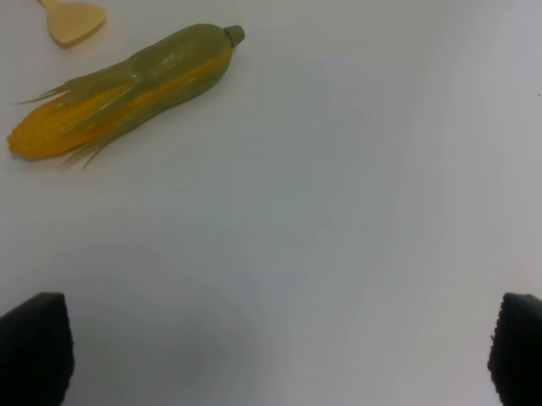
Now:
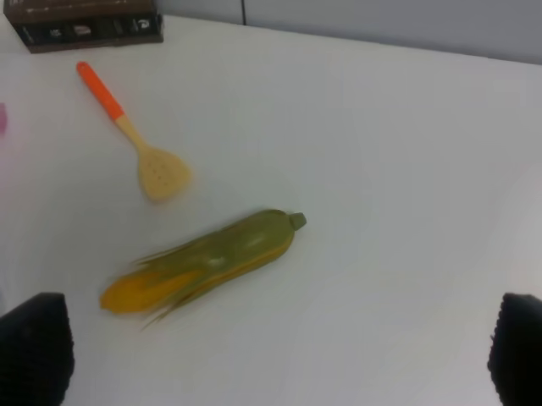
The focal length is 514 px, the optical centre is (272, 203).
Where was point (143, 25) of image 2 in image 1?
out of view
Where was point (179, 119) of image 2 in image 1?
out of view
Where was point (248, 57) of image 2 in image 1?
out of view
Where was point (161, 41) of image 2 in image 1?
out of view
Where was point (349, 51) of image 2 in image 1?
out of view
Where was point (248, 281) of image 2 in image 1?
[188, 112]
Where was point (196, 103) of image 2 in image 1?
out of view
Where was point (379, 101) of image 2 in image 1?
out of view
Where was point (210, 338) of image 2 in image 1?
[150, 172]
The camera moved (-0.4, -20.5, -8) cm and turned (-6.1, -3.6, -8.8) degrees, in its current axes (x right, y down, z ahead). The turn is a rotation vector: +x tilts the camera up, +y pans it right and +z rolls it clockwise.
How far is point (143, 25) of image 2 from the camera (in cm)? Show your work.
Same point in image 1: out of view, so can't triangulate
Estimated depth: about 56.1 cm
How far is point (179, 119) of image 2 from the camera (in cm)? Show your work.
Same point in image 1: out of view, so can't triangulate
Estimated depth: about 56.3 cm
